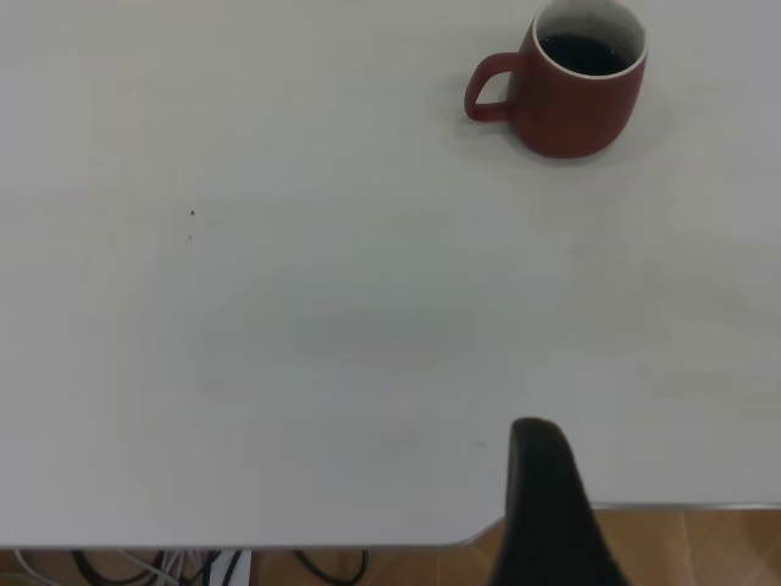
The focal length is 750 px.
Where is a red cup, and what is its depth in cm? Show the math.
Pixel: (571, 78)
Endpoints: (520, 47), (633, 107)
Size in pixels = √((633 − 520)² + (107 − 47)²) = 128 px
Actual size ≈ 9.1 cm
Depth = focal length × actual size ÷ size in pixels = 750 × 9.1 ÷ 128 = 53.3 cm
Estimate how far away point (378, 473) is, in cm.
47.2
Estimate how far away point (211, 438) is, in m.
0.483
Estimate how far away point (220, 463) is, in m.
0.476
